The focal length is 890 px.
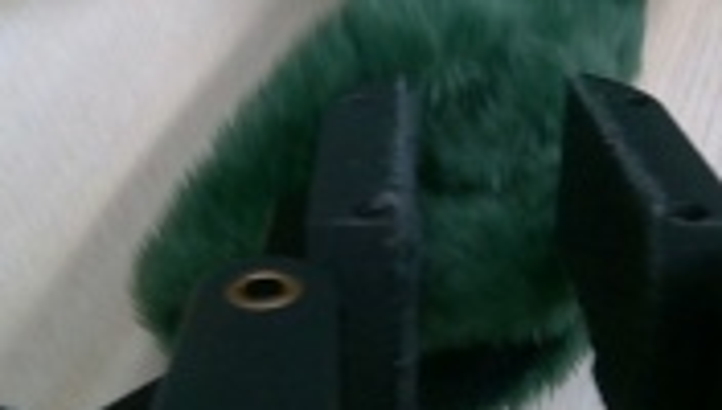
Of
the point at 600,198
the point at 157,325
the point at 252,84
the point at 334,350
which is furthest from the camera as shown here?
the point at 252,84

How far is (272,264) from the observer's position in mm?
74

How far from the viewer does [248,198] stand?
99mm

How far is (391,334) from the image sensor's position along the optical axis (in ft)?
0.25

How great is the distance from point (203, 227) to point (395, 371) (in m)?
0.03

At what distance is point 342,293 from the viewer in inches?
3.00

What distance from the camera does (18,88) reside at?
126 millimetres

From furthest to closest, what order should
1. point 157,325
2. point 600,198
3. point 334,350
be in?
point 157,325 > point 600,198 > point 334,350

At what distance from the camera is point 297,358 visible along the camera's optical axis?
2.55 inches

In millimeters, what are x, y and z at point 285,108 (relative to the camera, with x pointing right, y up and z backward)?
(-8, 11, -100)

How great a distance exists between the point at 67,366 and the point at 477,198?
2.28 inches

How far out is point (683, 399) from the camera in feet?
0.25

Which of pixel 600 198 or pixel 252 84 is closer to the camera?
pixel 600 198

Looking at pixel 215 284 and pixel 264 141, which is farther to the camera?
pixel 264 141

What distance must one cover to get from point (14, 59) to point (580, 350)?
8.7 cm

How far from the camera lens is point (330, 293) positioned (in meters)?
0.07

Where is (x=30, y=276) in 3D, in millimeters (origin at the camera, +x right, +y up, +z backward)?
(-43, -9, -121)

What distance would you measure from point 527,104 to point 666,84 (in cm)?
5.9

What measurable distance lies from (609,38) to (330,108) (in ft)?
0.15

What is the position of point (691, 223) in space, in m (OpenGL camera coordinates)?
(0.027, -0.001, -0.072)

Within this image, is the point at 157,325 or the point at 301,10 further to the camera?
the point at 301,10

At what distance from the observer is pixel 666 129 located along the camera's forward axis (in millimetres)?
86
